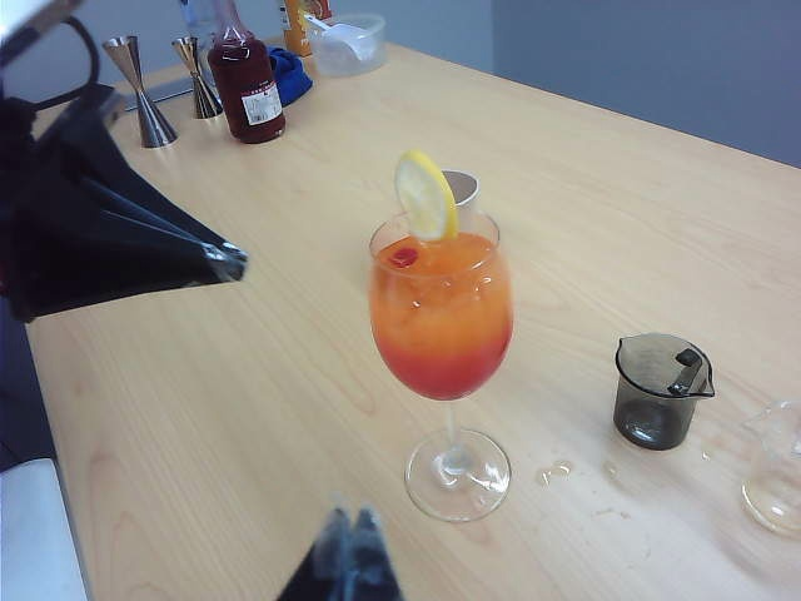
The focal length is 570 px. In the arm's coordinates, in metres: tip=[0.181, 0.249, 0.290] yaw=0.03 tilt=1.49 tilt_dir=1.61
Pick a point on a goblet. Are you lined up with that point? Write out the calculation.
Goblet: at (442, 312)
Where the gripper would land if lowered vertically: below the image
Gap right in the image ~ 0.014 m
Gap up in the image ~ 0.157 m
Image right, in the arm's axes = (cos(yaw), sin(yaw)) = (cos(0.03), sin(0.03)) = (1.000, 0.030)
Image up, in the arm's axes = (-sin(yaw), cos(yaw)) = (-0.030, 1.000)
Move = gap right * image right + gap up * image up = 0.014 * (1.000, 0.030) + 0.157 * (-0.030, 1.000) = (0.009, 0.157) m
New position = tip + move = (0.181, 0.249) + (0.009, 0.157) = (0.190, 0.406) m
Distance to move = sqrt(0.009**2 + 0.157**2) = 0.157 m
Lined up (within 0.02 m)? 0.157 >= 0.02, so no
